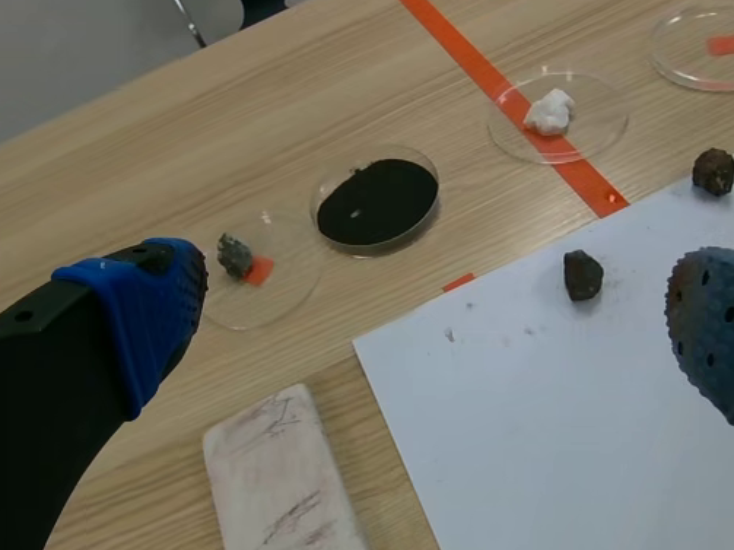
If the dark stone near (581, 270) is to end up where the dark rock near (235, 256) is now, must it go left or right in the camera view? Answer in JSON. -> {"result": "left"}
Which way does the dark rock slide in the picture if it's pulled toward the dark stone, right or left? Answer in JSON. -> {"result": "right"}
